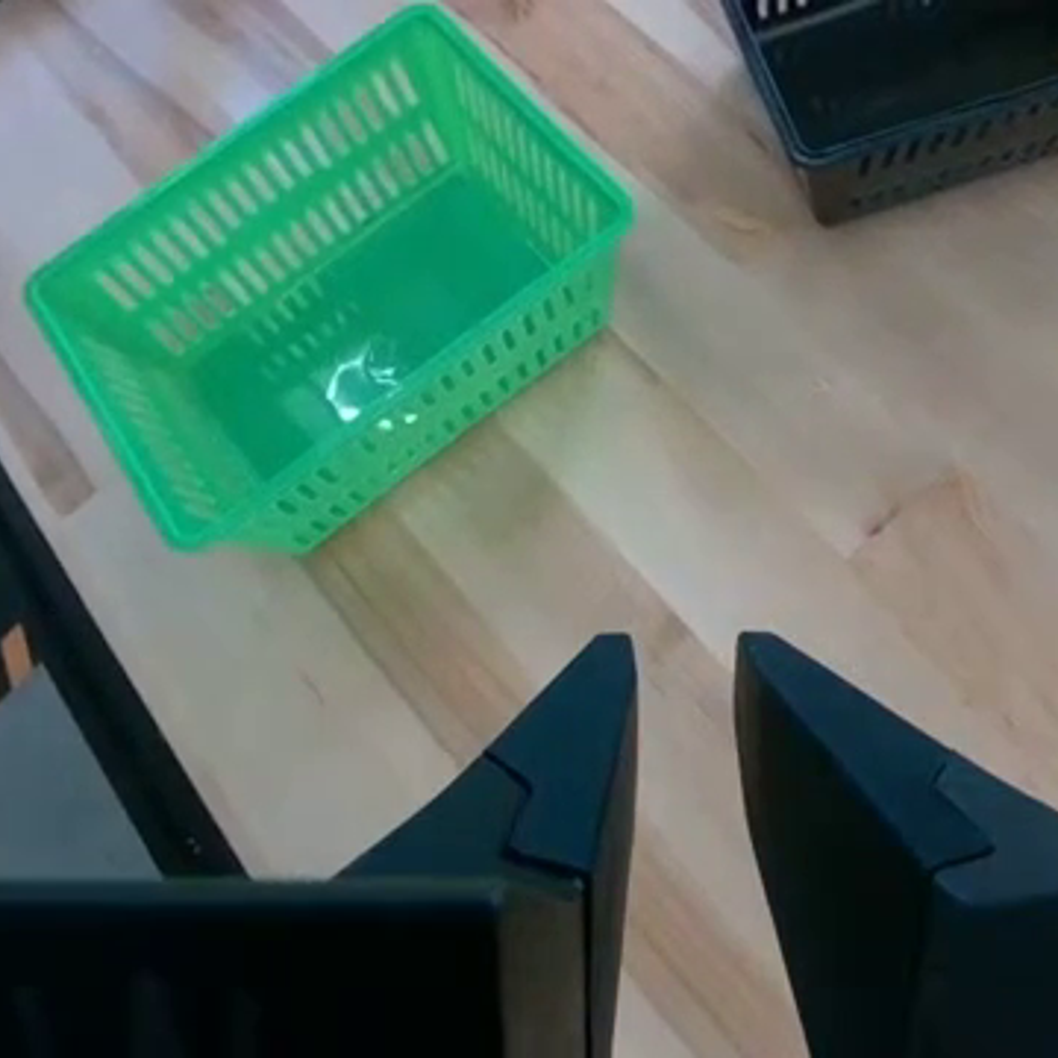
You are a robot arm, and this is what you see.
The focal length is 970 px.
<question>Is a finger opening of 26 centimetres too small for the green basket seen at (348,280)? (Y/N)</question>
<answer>N</answer>
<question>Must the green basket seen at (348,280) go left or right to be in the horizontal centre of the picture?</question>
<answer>right</answer>
